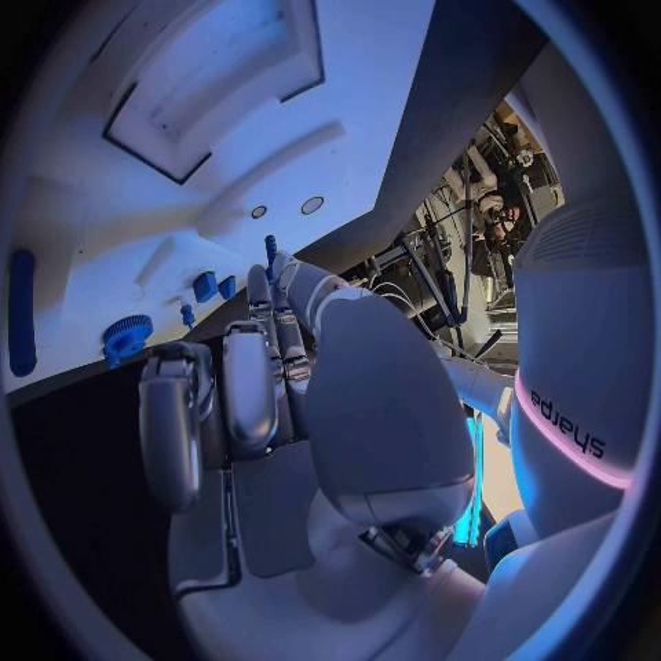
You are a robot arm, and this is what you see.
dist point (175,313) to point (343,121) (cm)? About 25.2 cm apart.
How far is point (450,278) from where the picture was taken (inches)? About 23.0 in from the camera.
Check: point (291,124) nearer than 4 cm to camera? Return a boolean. False
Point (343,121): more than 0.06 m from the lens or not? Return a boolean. True
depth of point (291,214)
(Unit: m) 0.153 m.
